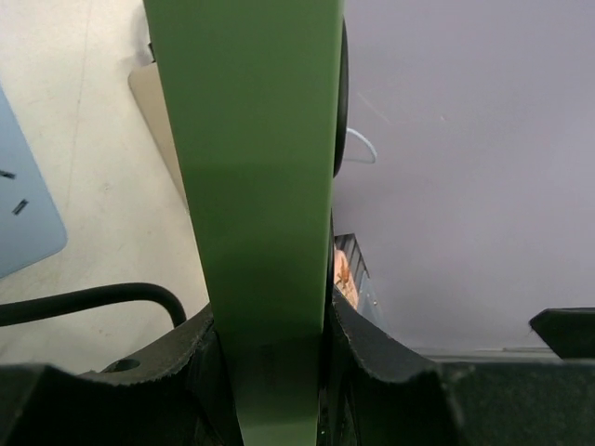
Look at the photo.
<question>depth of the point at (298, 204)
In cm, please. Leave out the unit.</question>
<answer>7.2</answer>
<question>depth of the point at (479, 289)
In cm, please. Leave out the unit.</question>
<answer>59.3</answer>
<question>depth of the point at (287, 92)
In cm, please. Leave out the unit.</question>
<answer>5.9</answer>
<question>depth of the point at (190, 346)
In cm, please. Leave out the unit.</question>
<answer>8.3</answer>
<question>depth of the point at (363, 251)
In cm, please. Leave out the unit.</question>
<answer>61.1</answer>
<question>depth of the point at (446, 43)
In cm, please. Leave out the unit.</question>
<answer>38.9</answer>
